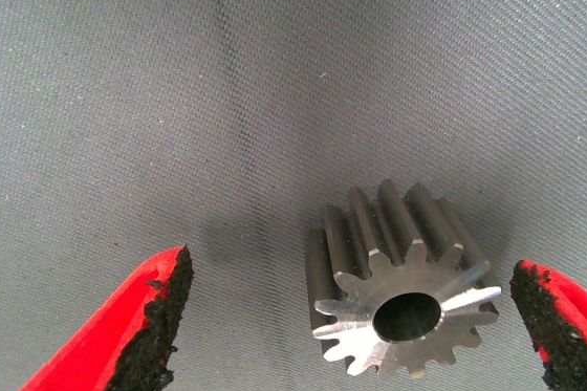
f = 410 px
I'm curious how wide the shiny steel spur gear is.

about 38mm

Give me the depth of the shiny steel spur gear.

about 80mm

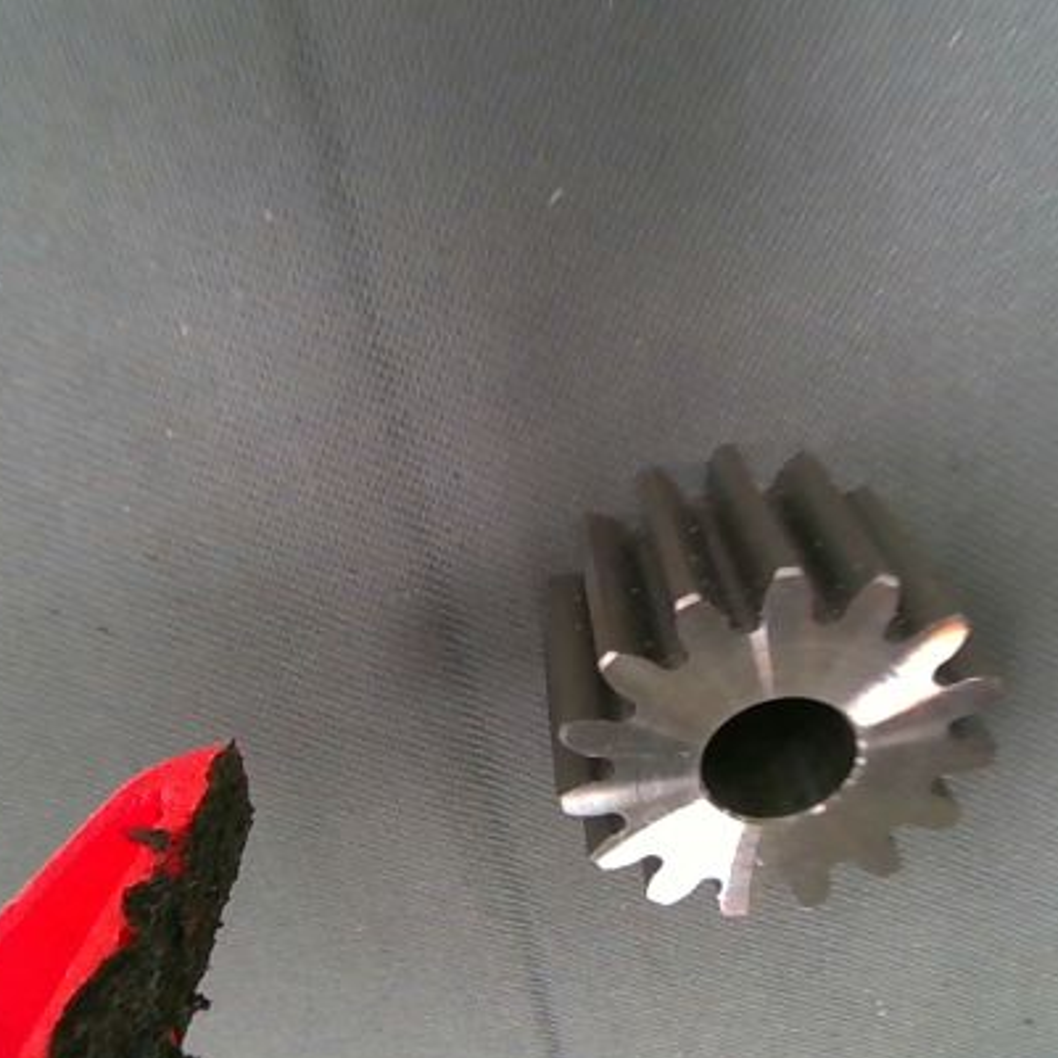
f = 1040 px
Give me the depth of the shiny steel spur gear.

about 90mm

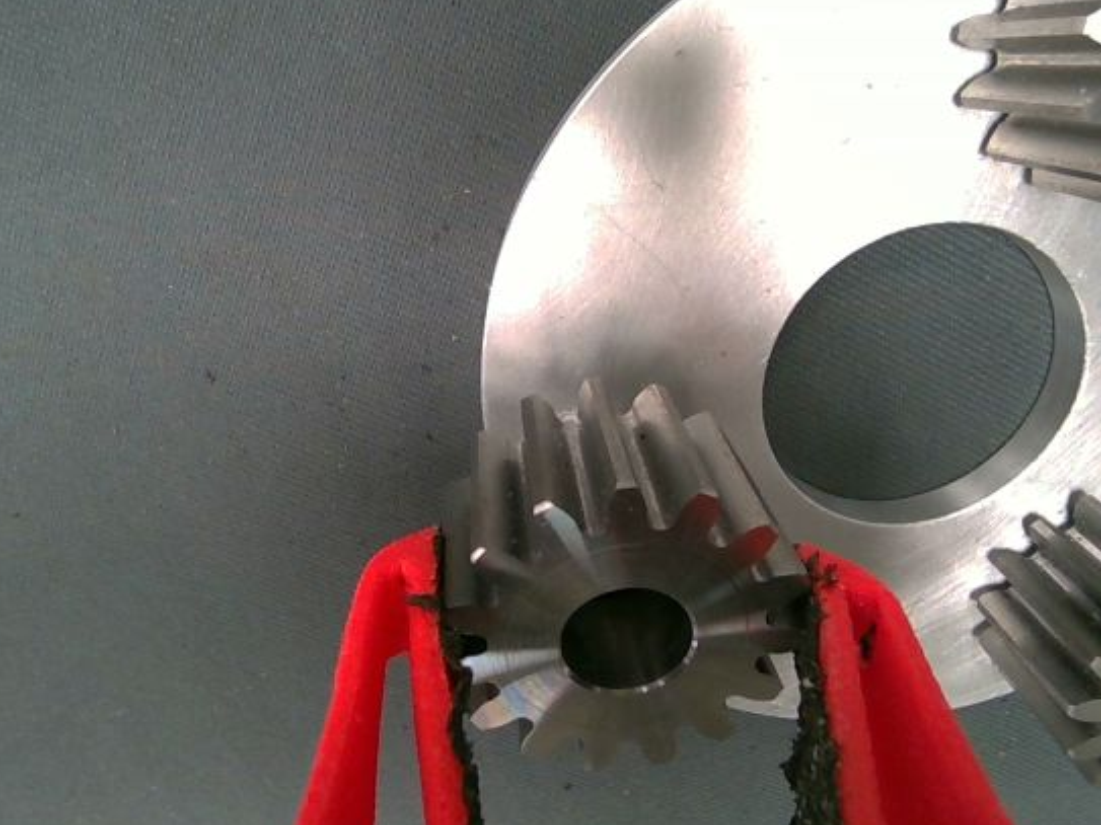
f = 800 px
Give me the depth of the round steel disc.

about 108mm

